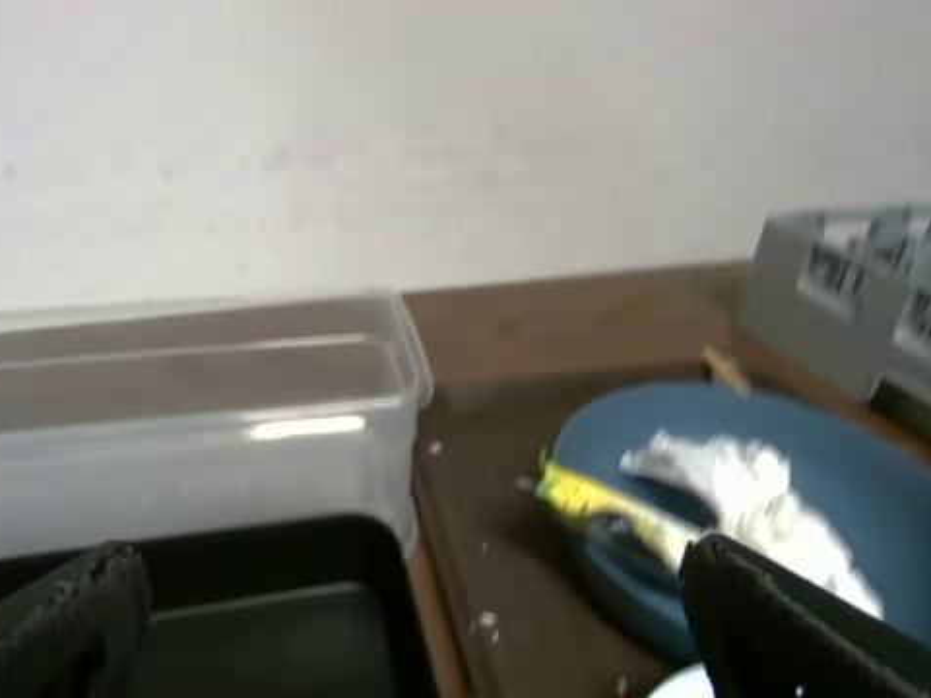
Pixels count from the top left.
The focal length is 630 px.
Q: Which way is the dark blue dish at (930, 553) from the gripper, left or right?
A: Right, as far as I can tell.
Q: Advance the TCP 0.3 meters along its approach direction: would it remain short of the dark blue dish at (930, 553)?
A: No.
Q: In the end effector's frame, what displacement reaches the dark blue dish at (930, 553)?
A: Move the gripper 0.254 meters to the right, 0.151 meters down and 0.160 meters forward.
